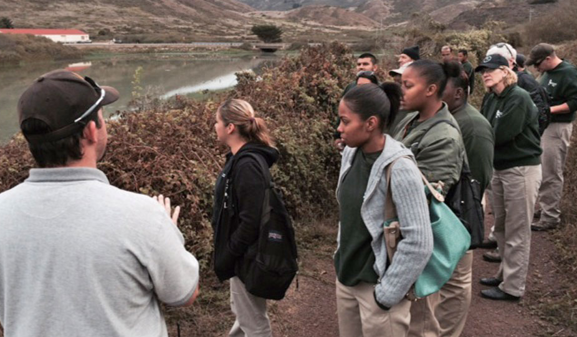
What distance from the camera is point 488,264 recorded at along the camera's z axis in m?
4.86

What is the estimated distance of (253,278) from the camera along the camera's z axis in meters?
2.57

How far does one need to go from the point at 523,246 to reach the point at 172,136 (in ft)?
11.2

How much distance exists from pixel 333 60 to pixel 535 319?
5544 millimetres

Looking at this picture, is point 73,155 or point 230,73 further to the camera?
point 230,73

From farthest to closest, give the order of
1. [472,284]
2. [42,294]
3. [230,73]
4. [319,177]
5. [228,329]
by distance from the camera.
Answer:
[230,73]
[319,177]
[472,284]
[228,329]
[42,294]

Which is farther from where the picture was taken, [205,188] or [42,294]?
[205,188]

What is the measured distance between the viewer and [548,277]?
4.48 meters

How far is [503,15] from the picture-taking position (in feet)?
176

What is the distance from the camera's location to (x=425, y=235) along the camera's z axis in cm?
202

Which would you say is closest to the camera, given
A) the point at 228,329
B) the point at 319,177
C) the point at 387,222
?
the point at 387,222

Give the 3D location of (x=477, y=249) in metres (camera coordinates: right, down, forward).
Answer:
(2.25, 0.97, 5.27)

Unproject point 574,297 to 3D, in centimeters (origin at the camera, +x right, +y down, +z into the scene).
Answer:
(252, 114, 391)

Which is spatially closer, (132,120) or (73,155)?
(73,155)

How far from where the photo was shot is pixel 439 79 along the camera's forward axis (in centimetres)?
272

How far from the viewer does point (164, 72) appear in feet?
83.2

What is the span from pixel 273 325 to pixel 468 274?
5.44ft

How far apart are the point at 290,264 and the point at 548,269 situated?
3385mm

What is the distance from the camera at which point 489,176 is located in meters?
3.12

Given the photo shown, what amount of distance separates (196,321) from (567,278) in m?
3.56

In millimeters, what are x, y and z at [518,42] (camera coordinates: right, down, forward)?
(14461, -7948, 27991)

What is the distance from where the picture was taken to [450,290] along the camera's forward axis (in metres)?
3.03

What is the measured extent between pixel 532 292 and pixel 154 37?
70553 millimetres
